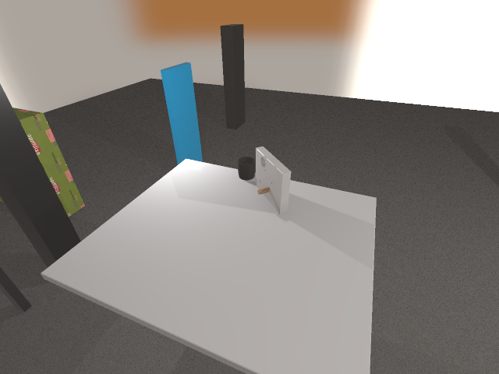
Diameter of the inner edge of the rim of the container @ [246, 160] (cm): 7.2
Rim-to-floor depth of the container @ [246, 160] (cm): 7.8
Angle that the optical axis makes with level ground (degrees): 34
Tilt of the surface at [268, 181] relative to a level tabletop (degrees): 90
